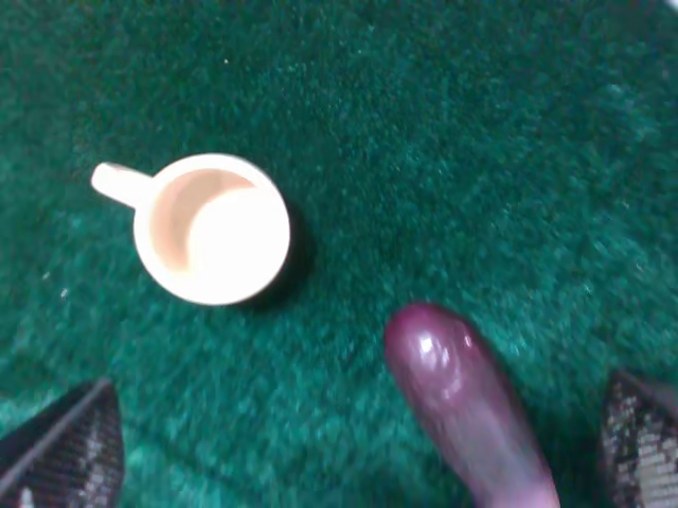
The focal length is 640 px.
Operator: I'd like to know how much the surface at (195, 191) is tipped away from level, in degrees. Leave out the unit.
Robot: 58
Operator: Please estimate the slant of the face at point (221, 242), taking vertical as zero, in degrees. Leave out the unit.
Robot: 83
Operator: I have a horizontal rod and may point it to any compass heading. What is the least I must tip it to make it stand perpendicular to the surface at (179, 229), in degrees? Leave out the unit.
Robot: 30
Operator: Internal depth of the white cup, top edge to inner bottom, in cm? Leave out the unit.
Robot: 3
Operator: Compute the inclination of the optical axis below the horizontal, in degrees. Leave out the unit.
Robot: 77
